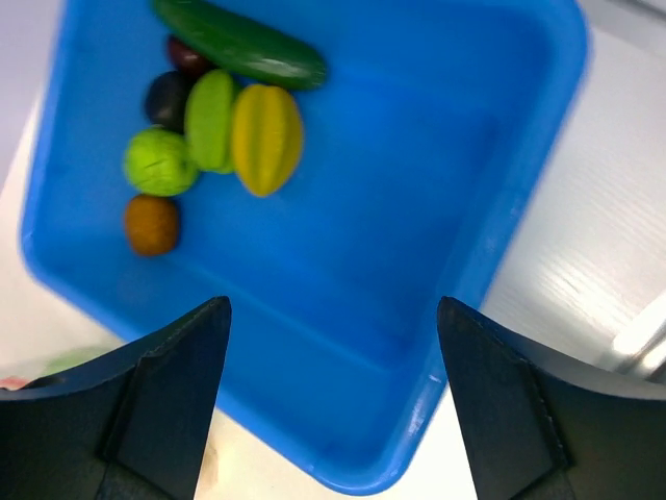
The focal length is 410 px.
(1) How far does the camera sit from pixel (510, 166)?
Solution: 20.9 cm
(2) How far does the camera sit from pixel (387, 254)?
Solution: 35.7 cm
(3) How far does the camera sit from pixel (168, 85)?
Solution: 38.5 cm
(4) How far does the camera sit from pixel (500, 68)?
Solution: 28.8 cm
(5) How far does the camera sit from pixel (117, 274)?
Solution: 39.1 cm
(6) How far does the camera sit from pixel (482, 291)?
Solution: 22.0 cm
